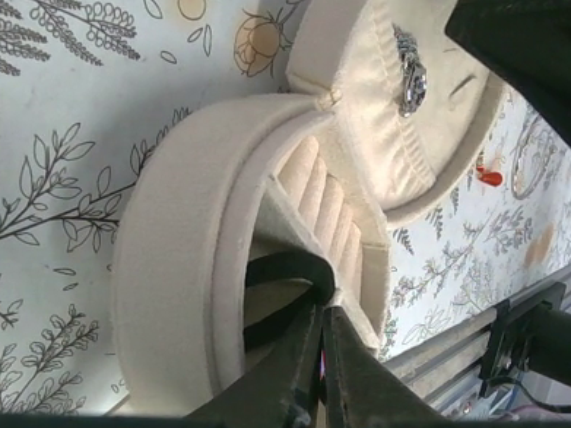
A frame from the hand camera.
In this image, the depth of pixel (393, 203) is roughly 0.21 metres.
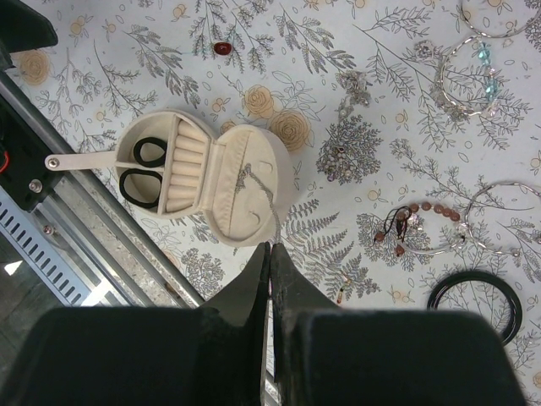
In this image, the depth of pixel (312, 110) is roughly 0.31 metres.
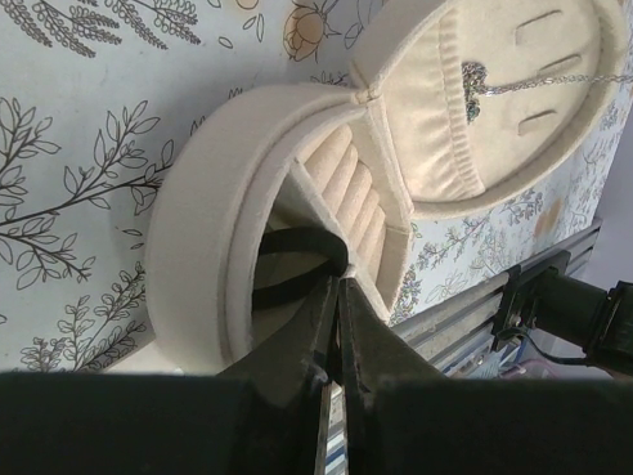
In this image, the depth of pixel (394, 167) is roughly 0.17 metres.
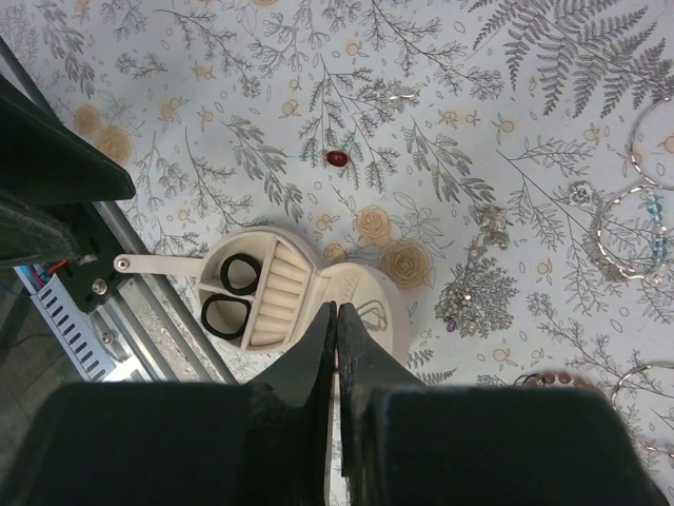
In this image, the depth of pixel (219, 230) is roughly 0.36 metres.
